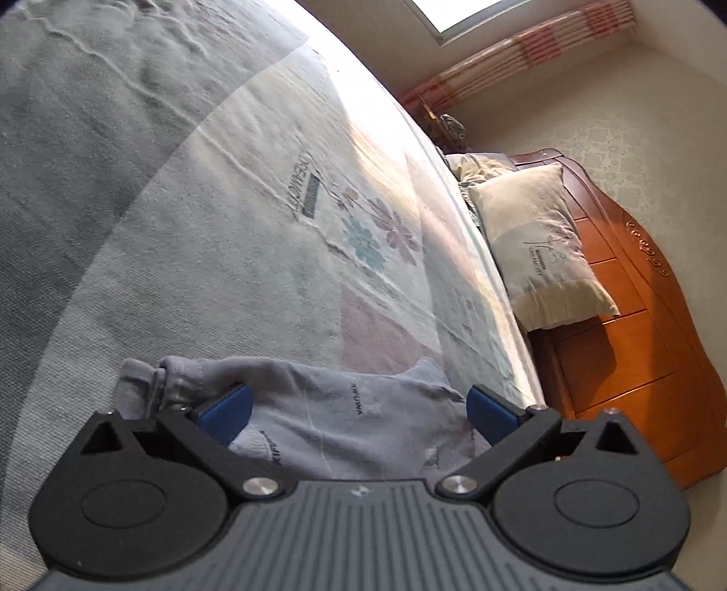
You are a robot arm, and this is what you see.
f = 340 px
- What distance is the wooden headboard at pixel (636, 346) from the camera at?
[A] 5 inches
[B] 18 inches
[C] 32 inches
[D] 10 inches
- C
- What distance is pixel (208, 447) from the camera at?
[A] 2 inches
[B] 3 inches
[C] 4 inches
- B
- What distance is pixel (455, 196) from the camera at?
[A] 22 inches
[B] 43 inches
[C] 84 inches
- B
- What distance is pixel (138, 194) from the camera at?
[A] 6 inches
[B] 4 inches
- A
